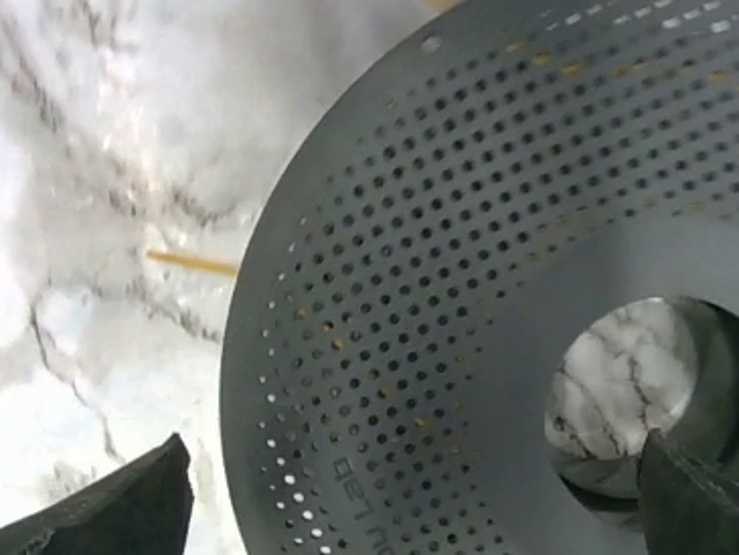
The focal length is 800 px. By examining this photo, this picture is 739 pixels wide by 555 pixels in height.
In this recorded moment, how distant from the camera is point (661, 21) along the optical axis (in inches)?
6.48

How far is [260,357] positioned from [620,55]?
0.099 m

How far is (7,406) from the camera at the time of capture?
0.822 feet

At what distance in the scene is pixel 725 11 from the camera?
16.3 centimetres

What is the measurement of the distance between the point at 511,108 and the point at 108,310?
14.1 cm

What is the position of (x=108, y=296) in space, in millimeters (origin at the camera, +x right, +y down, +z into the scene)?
(-78, 6, 246)

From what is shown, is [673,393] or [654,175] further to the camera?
[673,393]

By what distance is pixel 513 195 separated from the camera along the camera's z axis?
6.62 inches

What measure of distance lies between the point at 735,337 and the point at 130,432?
0.177 meters

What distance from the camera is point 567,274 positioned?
6.64 inches

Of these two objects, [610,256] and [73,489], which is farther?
[73,489]

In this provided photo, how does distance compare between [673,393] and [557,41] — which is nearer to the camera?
[557,41]

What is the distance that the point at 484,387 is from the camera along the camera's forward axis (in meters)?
0.171

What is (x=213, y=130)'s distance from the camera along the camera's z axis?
24.0 centimetres

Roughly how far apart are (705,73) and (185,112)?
5.70 inches

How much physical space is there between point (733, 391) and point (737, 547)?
0.339ft

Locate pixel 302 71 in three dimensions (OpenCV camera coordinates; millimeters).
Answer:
(-19, -58, 237)

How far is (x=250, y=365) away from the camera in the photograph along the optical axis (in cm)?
17.5

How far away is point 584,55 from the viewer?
166 mm

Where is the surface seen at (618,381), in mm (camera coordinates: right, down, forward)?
(76, 32, 235)

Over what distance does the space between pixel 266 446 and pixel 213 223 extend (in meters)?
0.088
